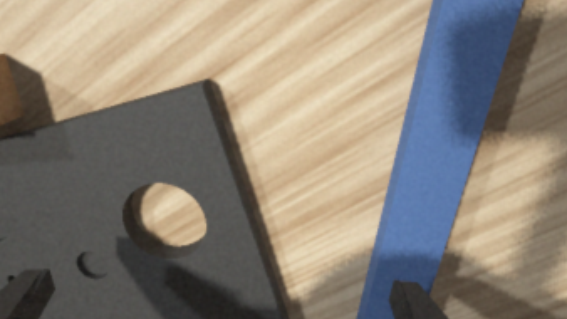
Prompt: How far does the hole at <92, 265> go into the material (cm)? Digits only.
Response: 0.3

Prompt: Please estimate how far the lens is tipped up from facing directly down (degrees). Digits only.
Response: 22

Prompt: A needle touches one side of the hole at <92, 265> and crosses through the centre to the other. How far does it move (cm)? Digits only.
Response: 1.3

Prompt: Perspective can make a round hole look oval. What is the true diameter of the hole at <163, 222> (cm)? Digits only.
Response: 3.2

